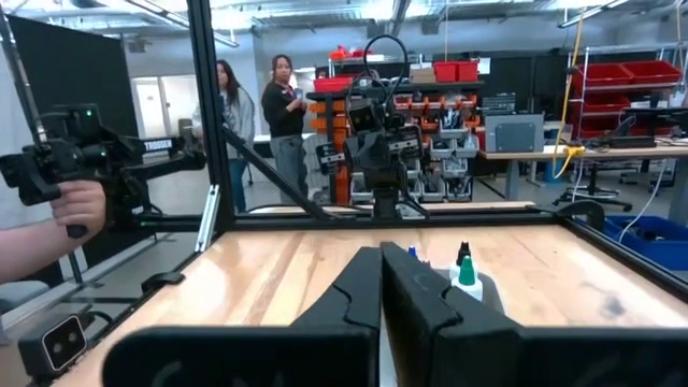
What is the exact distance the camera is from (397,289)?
79 mm

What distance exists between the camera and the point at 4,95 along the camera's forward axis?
2.145 m

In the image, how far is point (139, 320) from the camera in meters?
0.454

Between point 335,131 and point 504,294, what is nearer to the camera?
point 504,294

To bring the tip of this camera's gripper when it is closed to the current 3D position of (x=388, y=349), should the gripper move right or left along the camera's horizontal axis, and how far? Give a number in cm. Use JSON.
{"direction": "right", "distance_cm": 3.6}

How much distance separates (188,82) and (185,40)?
566 millimetres

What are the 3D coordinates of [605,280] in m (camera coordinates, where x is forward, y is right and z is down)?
(0.502, 0.378, 0.123)

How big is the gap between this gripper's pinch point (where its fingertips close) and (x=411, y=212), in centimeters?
67.3

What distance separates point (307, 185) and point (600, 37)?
4124mm

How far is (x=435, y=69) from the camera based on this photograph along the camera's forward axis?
211.9cm

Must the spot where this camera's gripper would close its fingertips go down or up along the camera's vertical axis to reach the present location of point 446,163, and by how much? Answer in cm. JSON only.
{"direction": "up", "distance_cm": 21.8}

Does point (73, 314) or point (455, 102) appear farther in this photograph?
point (455, 102)

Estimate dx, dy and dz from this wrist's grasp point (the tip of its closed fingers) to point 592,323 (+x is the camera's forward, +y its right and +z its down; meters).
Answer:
(0.300, 0.282, 0.133)

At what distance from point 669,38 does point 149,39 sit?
655.2cm

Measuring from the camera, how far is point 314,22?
15.402 ft

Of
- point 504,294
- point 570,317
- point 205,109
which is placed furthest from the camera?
point 205,109

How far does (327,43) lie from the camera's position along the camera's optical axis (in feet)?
15.691

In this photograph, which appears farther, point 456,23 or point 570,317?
point 456,23

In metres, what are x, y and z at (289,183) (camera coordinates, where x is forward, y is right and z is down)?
(0.751, -0.121, -0.026)

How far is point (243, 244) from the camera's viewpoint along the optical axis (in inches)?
27.52

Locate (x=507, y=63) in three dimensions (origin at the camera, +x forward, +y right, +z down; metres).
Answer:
(4.136, 1.934, -1.571)

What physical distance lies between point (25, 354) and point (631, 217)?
3091 millimetres

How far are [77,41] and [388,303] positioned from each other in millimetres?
3631

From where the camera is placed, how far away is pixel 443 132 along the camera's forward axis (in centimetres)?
213.4

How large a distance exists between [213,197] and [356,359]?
0.751 metres

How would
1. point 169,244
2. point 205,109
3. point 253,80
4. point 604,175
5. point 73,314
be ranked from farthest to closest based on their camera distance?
1. point 253,80
2. point 604,175
3. point 169,244
4. point 205,109
5. point 73,314

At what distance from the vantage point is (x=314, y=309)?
65 mm
